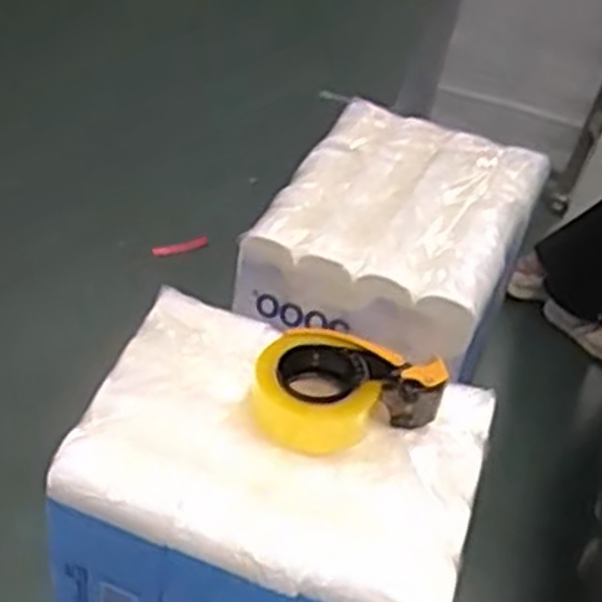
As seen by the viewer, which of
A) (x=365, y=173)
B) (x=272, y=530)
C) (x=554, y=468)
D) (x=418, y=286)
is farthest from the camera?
(x=554, y=468)

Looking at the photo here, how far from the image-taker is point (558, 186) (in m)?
2.629

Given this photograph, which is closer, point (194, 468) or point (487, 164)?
point (194, 468)

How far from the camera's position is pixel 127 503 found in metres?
0.811

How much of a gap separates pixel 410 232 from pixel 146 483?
0.515m

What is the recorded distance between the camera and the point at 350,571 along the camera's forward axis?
0.785 metres

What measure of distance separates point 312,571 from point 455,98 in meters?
2.084

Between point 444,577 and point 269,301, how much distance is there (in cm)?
47.8

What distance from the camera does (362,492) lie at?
849mm

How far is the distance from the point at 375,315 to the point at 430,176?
22.9cm

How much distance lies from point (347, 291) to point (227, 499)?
1.292 ft

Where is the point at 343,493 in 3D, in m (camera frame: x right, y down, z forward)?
(0.038, 0.179, 0.843)

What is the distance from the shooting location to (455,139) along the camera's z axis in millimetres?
1335

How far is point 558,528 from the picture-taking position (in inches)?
81.27

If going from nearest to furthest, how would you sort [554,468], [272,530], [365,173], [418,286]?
[272,530]
[418,286]
[365,173]
[554,468]

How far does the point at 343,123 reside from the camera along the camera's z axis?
1.339m

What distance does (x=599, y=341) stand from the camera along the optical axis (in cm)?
218.7

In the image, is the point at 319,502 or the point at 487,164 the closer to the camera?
the point at 319,502

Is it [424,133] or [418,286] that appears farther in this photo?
[424,133]

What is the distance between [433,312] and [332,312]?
0.401 feet

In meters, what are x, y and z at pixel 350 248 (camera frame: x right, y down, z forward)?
(0.057, -0.063, 1.144)

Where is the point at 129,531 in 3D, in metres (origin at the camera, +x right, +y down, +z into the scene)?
(-0.160, 0.216, 0.822)

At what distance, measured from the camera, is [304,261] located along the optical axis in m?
1.123
